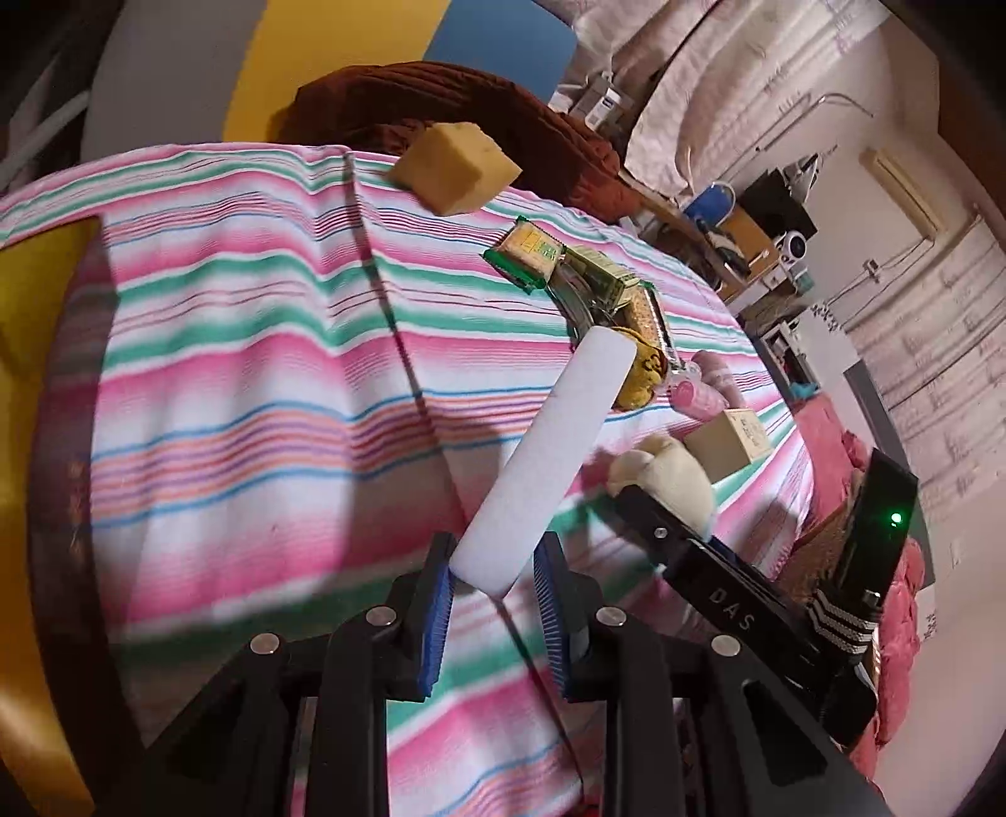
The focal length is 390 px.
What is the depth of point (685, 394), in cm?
33.8
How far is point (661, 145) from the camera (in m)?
0.983
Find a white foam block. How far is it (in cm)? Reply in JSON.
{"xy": [504, 531], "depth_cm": 10.4}
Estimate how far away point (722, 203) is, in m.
1.537
